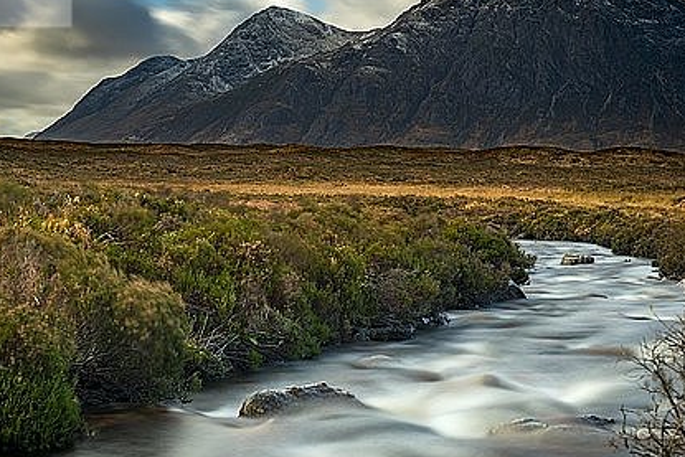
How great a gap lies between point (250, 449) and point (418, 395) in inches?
146

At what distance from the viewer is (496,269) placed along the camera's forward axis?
25.5 metres

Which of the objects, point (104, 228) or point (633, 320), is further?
point (633, 320)

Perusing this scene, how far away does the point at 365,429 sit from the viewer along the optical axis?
11.9 meters

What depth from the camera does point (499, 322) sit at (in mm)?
20584

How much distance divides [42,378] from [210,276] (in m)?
5.33

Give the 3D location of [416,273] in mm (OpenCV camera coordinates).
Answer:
(1527, 918, 20677)

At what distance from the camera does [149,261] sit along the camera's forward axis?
50.4 feet

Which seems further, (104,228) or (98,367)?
(104,228)

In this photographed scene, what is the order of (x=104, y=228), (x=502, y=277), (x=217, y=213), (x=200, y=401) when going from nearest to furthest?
(x=200, y=401)
(x=104, y=228)
(x=217, y=213)
(x=502, y=277)

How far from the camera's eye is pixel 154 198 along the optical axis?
21353 mm

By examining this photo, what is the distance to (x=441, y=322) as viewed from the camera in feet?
65.2

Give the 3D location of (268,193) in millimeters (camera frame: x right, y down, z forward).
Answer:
(-4477, -2086, 60365)

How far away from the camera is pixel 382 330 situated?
18.1 metres

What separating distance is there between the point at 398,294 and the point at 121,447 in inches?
374

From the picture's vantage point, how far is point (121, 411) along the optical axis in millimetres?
12002

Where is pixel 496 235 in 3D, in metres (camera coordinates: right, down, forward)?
(4.52, 0.20, 29.68)

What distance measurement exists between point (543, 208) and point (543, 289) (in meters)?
29.8

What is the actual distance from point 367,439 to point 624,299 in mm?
14730

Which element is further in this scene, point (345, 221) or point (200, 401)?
point (345, 221)

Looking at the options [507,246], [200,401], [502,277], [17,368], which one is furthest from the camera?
[507,246]

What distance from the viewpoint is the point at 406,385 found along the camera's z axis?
14.5 metres

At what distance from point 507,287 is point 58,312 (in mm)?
14710
